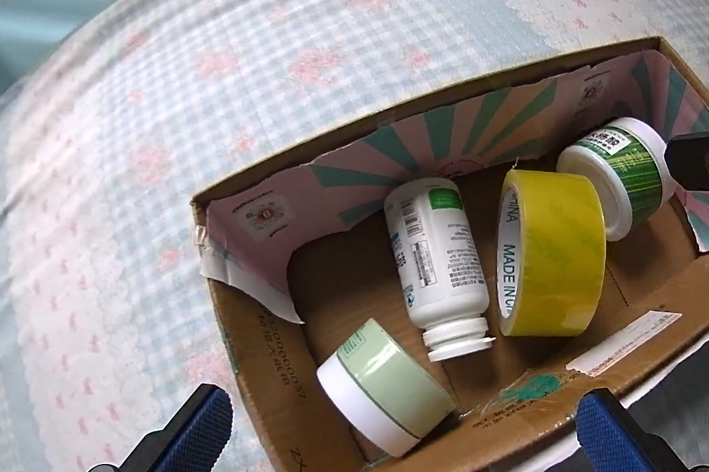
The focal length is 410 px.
Suppose someone at the camera is told the yellow tape roll is leftward of the white pill bottle seen at x=444, y=288. Were they told the truth?
Answer:
No
Suppose the yellow tape roll is to be moved into the white pill bottle seen at x=444, y=288's column of the photo. Is the needed shift toward the right?
Answer:
No
